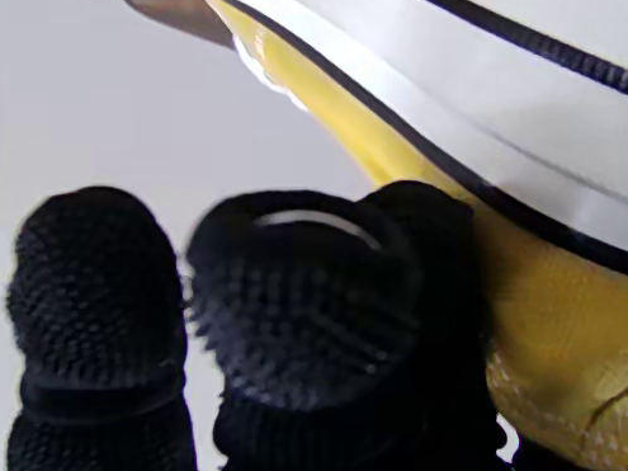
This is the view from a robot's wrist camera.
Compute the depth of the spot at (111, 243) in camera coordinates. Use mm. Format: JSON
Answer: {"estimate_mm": 93}
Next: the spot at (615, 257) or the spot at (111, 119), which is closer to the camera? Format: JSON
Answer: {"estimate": "spot at (615, 257)"}
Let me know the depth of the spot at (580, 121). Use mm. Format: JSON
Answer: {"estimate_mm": 92}
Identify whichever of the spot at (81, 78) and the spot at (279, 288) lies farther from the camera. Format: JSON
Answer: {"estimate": "spot at (81, 78)"}
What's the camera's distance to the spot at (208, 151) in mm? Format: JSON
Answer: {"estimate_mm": 343}
